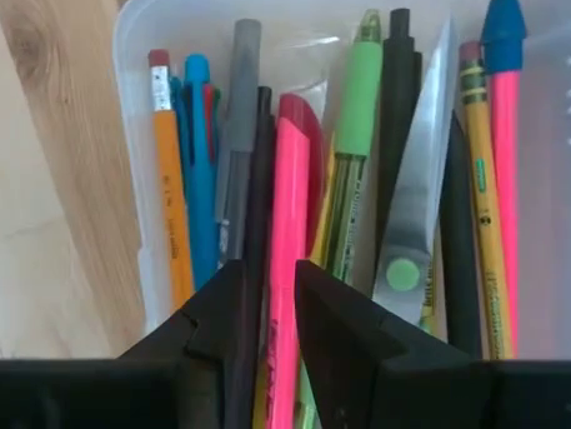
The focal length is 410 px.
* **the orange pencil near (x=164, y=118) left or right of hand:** left
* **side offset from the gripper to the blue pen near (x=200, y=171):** left by 0.020 metres
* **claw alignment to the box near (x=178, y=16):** left by 0.029 metres, then up by 0.068 metres
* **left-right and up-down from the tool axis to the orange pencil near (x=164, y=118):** left by 0.032 metres, then up by 0.036 metres
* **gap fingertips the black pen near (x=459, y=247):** 0.069 metres
